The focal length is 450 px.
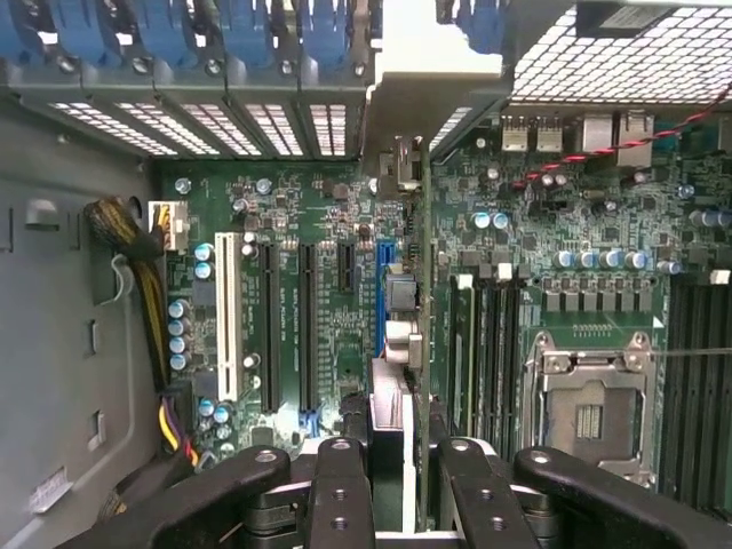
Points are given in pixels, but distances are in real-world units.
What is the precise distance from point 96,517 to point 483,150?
24.5 centimetres

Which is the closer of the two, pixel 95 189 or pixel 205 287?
pixel 95 189

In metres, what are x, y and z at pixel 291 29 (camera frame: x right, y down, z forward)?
(-0.020, -0.067, 0.119)

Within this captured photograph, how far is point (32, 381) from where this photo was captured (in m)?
0.15

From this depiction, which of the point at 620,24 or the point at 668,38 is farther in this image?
the point at 668,38

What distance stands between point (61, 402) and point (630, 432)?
10.96 inches

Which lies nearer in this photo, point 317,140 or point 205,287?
point 317,140

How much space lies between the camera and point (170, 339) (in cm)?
23.5

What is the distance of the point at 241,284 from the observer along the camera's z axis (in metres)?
0.24

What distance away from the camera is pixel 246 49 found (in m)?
0.12

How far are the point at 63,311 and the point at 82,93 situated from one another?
7.9cm

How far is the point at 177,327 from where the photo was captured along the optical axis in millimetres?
231

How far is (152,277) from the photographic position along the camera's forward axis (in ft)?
0.71

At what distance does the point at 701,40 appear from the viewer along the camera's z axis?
139 millimetres

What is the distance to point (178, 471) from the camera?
19.2 cm

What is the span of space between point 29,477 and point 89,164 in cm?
11.5

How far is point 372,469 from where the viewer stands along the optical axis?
11.5cm

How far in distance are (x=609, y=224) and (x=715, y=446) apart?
0.14 m

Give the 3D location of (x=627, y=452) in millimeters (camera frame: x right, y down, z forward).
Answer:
(149, 98, 252)

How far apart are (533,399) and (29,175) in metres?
0.24

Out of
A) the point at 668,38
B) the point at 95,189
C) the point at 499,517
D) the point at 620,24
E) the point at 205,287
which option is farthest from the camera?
the point at 205,287

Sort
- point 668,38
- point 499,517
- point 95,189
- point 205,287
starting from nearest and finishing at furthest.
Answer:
point 499,517 → point 668,38 → point 95,189 → point 205,287

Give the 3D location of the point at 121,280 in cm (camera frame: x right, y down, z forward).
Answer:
(-10.2, 0.0, 18.7)
